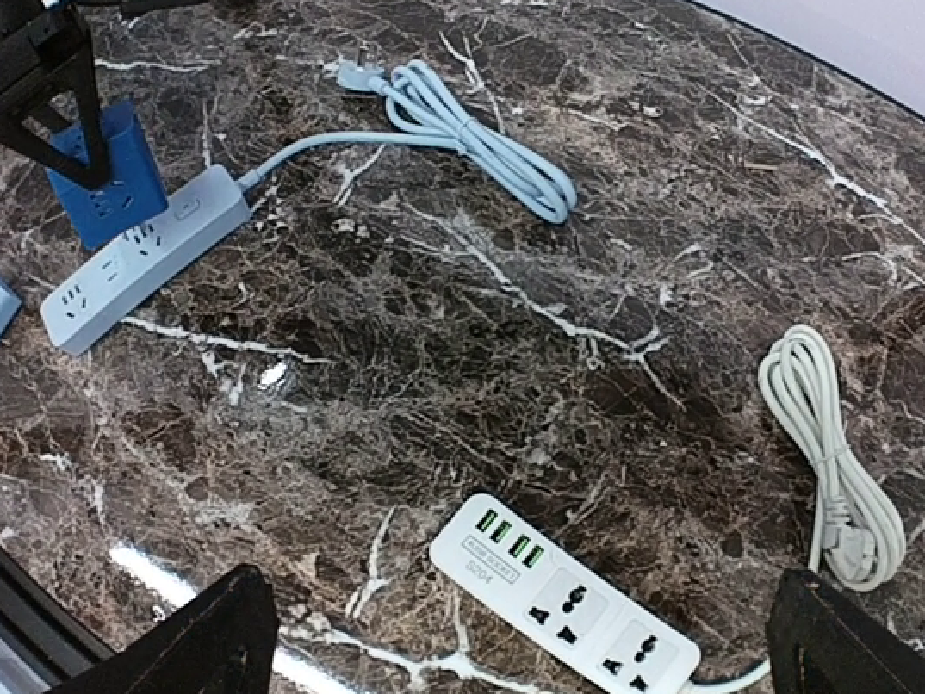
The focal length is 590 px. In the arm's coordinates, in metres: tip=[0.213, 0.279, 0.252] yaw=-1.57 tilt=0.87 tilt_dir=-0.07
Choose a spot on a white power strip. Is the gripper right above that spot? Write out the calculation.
White power strip: at (488, 548)
Spot straight below the gripper: (491, 573)
Offset right in the picture ≈ -0.002 m
Offset up in the picture ≈ 0.013 m
Picture right, in the arm's axes = (cos(yaw), sin(yaw)) = (cos(-1.57), sin(-1.57)) = (0.001, -1.000)
Picture up, in the arm's axes = (-sin(yaw), cos(yaw)) = (1.000, 0.001)
Move = offset right × picture right + offset up × picture up = -0.002 × (0.001, -1.000) + 0.013 × (1.000, 0.001) = (0.013, 0.002) m
Goal = tip + move = (0.213, 0.279) + (0.013, 0.002) = (0.226, 0.281) m
Distance to move = √(0.013² + 0.002²) = 0.013 m
Lined up (within 0.02 m)? 0.013 < 0.02, so yes
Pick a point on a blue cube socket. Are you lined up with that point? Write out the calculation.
Blue cube socket: at (104, 212)
Spot straight below the gripper: (491, 573)
Offset right in the picture ≈ -0.232 m
Offset up in the picture ≈ 0.174 m
Picture right, in the arm's axes = (cos(yaw), sin(yaw)) = (cos(-1.57), sin(-1.57)) = (0.001, -1.000)
Picture up, in the arm's axes = (-sin(yaw), cos(yaw)) = (1.000, 0.001)
Move = offset right × picture right + offset up × picture up = -0.232 × (0.001, -1.000) + 0.174 × (1.000, 0.001) = (0.174, 0.232) m
Goal = tip + move = (0.213, 0.279) + (0.174, 0.232) = (0.387, 0.511) m
Distance to move = √(0.174² + 0.232²) = 0.290 m
Lined up (within 0.02 m)? 0.290 ≥ 0.02, so no
